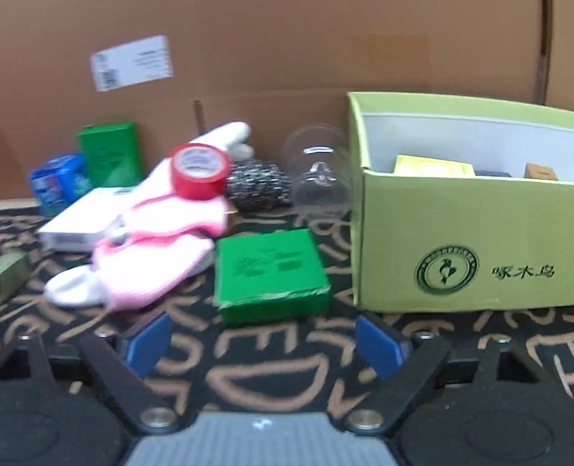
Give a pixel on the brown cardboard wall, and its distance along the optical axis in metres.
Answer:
(261,17), 0.239 metres

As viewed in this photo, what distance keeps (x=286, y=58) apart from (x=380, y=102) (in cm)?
8.1

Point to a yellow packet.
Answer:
(432,165)

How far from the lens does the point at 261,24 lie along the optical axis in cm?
24.2

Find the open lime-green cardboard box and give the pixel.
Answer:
[493, 255]

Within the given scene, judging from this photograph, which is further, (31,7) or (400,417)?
(31,7)

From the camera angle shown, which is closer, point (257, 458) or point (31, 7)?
point (257, 458)

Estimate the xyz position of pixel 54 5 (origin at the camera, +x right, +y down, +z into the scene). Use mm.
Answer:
(-218, -221, 233)

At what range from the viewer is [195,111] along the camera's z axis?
28.4cm

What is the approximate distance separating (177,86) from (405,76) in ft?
0.616

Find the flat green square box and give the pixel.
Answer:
(272, 276)

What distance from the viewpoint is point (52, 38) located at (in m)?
0.252

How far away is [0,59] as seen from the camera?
0.263 m

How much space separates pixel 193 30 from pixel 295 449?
289 millimetres

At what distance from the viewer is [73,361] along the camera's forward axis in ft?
0.239

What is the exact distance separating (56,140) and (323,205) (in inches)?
11.29

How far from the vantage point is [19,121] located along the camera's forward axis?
0.989 ft

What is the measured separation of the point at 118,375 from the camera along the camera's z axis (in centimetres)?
6.9

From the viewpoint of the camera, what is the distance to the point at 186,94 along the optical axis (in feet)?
0.908

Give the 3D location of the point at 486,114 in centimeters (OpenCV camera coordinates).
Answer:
(16.1, -9.5, 24.1)

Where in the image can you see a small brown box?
(541, 170)

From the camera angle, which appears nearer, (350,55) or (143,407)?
(143,407)
